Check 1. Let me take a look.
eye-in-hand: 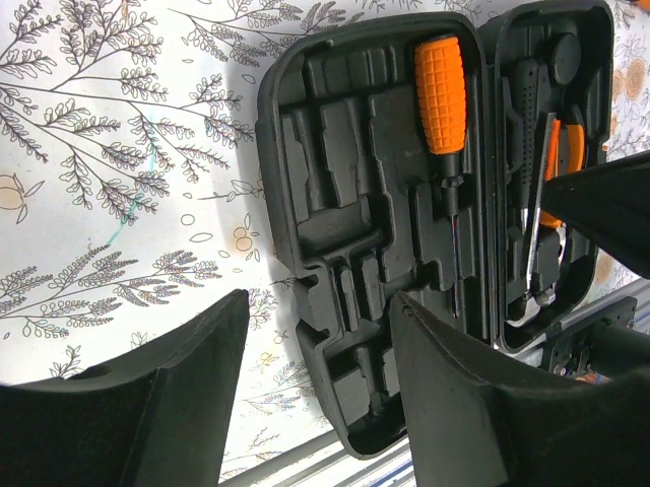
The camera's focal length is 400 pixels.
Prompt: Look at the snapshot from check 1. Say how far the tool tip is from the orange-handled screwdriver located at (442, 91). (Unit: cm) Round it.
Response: 14 cm

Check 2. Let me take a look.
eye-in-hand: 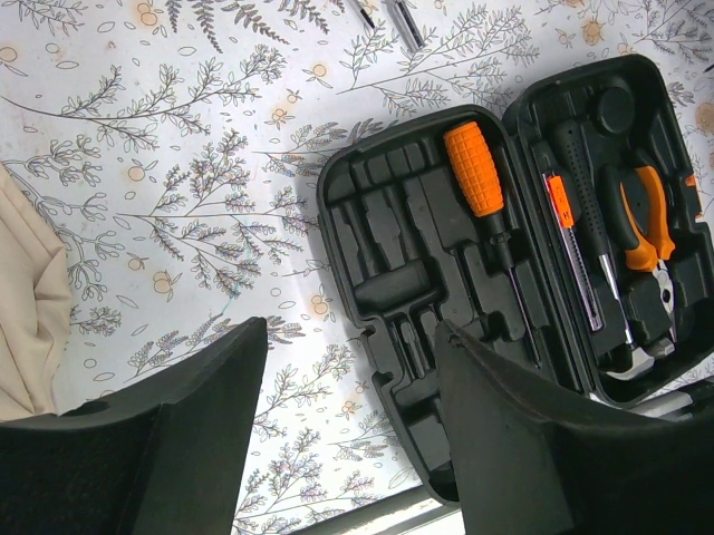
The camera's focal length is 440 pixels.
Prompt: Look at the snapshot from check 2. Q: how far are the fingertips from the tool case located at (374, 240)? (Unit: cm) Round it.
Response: 13 cm

